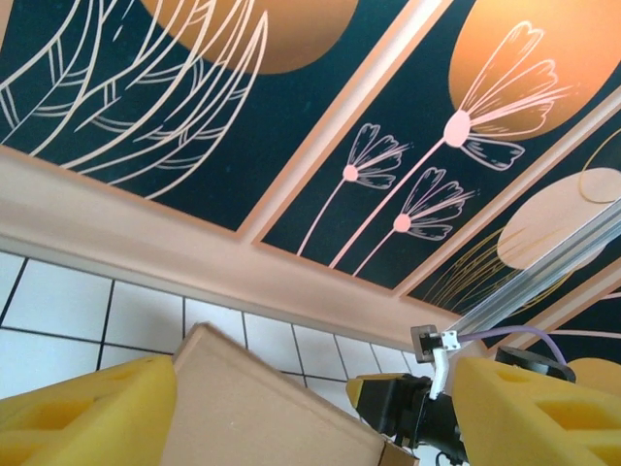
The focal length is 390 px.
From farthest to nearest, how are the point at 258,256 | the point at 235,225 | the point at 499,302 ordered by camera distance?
the point at 499,302 > the point at 258,256 > the point at 235,225

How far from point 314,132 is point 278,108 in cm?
5.7

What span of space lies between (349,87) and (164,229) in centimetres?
30.6

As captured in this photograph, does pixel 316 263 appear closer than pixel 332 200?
No

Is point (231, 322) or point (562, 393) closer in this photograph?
point (562, 393)

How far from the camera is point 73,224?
48.6cm

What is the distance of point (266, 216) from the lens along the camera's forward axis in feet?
1.82

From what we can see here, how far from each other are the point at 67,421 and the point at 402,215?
58.6 centimetres

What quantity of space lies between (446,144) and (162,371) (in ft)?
1.76

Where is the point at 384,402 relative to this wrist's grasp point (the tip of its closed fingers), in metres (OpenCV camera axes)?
(0.082, 0.149, 0.325)

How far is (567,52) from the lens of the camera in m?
0.49

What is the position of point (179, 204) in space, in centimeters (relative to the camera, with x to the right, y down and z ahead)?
(-17.0, -4.1, 50.7)

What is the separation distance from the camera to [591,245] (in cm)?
75.1

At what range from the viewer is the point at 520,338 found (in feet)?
2.67

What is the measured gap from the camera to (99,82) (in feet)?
1.27

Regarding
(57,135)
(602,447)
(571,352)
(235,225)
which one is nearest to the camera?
(602,447)

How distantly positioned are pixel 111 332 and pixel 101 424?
45.1 cm

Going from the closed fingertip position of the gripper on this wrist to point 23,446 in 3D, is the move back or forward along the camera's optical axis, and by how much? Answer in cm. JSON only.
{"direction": "back", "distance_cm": 3.5}

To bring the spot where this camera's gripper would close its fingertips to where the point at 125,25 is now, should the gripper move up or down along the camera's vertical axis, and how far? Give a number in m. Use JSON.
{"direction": "up", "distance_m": 0.234}

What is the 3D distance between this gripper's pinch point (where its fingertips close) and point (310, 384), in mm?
543

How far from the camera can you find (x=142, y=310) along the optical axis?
506 millimetres

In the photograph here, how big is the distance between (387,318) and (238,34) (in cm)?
61.9

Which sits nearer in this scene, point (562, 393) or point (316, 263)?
point (562, 393)

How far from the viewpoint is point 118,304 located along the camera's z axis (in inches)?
19.32

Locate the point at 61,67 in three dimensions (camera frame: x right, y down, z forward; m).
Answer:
(-0.242, -0.164, 0.373)

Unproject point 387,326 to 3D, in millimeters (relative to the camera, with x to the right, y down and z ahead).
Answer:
(171, 198, 833)

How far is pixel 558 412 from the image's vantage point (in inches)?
2.85
